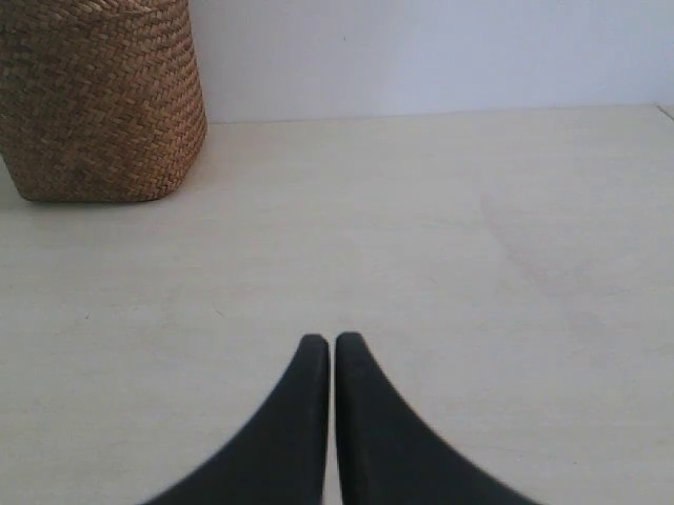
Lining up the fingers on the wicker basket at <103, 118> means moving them 20.2cm to the left and 0.3cm up.
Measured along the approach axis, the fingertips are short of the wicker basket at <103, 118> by 37.3cm.
